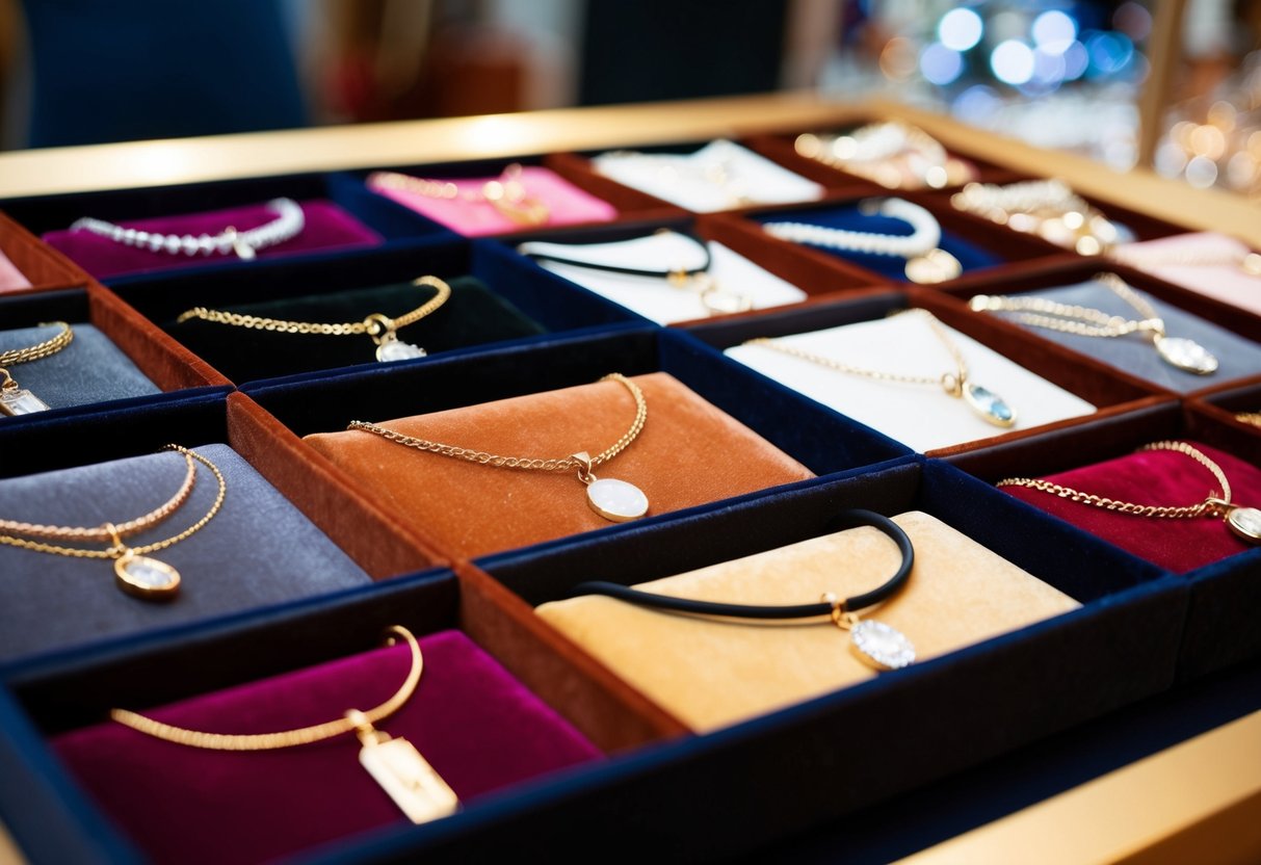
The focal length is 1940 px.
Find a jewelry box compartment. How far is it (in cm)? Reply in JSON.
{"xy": [545, 373], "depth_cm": 48.9}
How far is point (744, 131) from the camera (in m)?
0.708
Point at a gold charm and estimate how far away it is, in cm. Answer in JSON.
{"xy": [403, 774], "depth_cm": 34.6}
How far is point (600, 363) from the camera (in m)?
0.497
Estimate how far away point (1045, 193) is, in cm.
66.0
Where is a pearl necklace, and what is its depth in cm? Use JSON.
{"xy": [209, 243], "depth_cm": 54.6}
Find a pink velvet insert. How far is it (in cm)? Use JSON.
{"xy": [211, 224], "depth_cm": 56.0}
